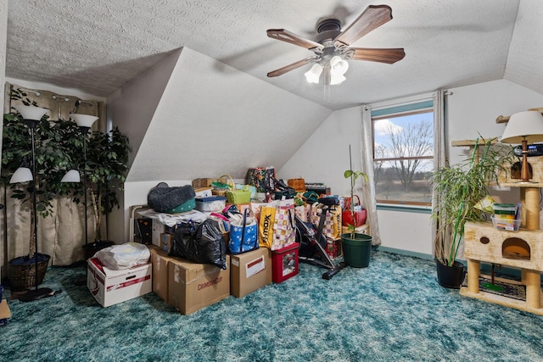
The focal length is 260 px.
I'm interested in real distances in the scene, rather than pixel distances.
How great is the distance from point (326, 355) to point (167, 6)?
8.17 ft

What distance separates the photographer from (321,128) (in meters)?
4.46

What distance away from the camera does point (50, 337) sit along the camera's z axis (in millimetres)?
1826

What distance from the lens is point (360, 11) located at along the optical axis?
1.73m

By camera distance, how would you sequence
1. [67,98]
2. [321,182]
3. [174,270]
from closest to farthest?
[174,270] < [67,98] < [321,182]

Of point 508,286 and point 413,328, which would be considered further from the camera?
point 508,286

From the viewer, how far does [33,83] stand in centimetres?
290

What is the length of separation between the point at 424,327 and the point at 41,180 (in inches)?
161

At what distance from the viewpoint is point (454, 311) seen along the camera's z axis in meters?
2.18

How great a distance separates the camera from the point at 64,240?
3.13m

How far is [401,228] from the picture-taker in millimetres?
3674

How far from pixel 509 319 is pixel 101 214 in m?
4.35

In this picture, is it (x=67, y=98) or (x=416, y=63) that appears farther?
(x=67, y=98)

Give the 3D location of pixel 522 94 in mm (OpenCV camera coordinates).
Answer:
(2789, -963, 2869)

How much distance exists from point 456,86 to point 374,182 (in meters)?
1.59

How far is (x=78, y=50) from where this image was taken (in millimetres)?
2225

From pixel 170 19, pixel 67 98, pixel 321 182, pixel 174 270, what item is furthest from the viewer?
pixel 321 182

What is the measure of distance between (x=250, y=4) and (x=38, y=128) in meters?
2.46

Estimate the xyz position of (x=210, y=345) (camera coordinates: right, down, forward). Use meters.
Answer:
(-0.41, 1.12, 1.75)

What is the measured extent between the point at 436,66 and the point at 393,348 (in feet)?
8.52

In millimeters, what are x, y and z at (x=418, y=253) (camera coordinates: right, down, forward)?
(2013, 998, 3527)

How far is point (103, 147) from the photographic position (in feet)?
10.2
